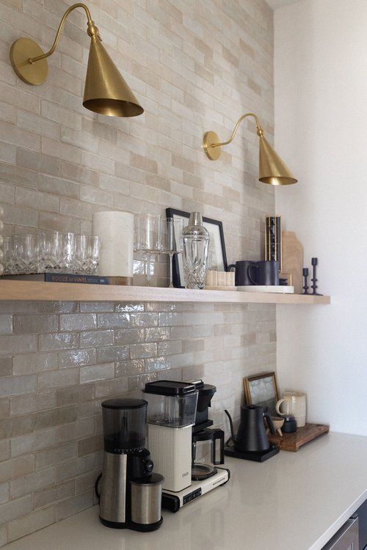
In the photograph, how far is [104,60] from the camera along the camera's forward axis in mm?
1482

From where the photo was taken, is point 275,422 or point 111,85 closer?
point 111,85

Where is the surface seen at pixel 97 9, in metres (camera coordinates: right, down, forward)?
(-0.29, -0.89, 1.78)

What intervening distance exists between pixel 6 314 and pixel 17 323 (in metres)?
0.05

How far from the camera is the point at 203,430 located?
2.07 metres

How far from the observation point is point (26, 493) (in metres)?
1.50

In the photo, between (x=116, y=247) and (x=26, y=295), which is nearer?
(x=26, y=295)

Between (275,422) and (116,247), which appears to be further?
(275,422)

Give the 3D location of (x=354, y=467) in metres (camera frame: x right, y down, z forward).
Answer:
(0.71, 0.80, 2.21)

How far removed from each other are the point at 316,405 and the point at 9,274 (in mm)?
2032

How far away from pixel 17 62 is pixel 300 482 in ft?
5.70

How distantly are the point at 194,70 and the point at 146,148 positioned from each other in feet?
1.82

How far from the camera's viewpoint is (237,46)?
270 centimetres

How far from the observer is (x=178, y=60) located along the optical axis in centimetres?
222

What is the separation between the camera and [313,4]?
116 inches

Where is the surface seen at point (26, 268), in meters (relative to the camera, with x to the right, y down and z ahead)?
(-0.38, -0.02, 1.29)

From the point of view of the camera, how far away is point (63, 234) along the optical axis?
1.35 m

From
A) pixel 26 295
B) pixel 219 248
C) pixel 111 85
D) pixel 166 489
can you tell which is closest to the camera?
pixel 26 295

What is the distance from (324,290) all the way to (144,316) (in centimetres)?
124

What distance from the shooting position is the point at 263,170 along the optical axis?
8.08 feet

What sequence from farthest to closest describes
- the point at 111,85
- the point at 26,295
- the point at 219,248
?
the point at 219,248 > the point at 111,85 > the point at 26,295

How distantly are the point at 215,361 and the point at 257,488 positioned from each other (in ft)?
1.98

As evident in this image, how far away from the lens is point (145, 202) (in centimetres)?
199
